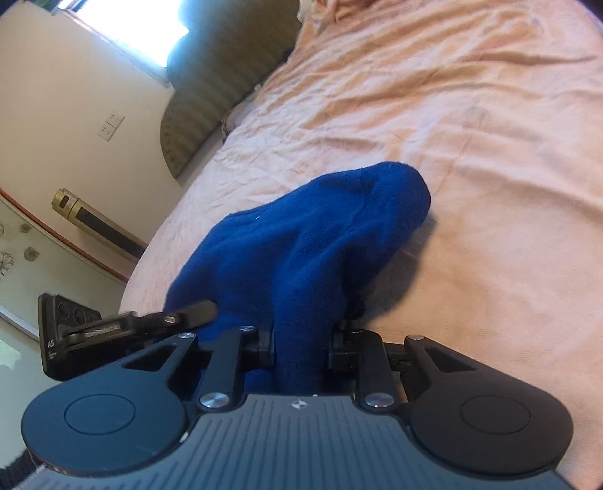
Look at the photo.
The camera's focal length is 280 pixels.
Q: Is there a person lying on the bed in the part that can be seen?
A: No, nobody is lying there.
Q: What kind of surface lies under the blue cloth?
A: It is a bed covered with a wrinkled, pale peach sheet.
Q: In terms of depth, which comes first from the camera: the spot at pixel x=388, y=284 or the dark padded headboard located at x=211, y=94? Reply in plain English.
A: The spot at pixel x=388, y=284 and the dark padded headboard located at x=211, y=94 differ in depth, and the closer of them is the spot at pixel x=388, y=284.
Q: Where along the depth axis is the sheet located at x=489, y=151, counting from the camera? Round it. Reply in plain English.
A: In this image, the depth of the sheet located at x=489, y=151 is roughly 13 centimeters.
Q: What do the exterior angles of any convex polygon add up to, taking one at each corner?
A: They always add up to 360 degrees.
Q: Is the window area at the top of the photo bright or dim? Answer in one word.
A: Bright
